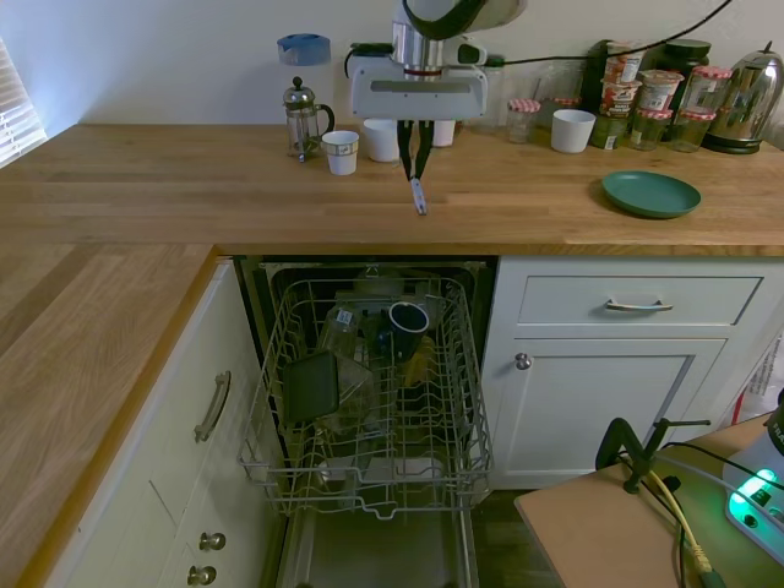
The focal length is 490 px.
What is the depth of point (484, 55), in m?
0.66
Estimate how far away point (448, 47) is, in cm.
64.6
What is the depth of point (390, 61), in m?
0.67
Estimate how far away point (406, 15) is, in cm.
62.7
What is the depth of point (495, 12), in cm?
55.3
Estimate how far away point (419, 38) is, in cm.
63.3
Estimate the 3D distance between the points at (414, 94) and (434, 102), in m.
0.03
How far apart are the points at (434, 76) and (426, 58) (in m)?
0.03
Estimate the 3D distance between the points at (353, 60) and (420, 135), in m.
0.14
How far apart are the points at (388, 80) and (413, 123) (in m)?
0.07
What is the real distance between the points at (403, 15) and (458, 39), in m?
0.08
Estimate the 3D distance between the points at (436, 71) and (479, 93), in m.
0.07
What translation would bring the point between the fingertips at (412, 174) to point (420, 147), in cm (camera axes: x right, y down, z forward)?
1.2, -3.3, -3.6
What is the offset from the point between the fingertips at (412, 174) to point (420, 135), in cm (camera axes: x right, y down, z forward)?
1.1, -4.8, -4.7
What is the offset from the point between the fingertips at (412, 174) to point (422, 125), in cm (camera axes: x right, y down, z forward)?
1.2, -6.0, -5.6
